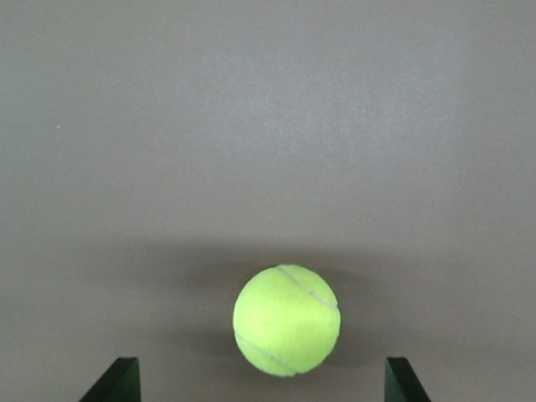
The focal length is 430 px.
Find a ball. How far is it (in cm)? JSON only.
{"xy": [287, 320], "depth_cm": 24.9}
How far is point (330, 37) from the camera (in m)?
0.284
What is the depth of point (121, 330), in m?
0.296
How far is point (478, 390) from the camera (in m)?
0.299
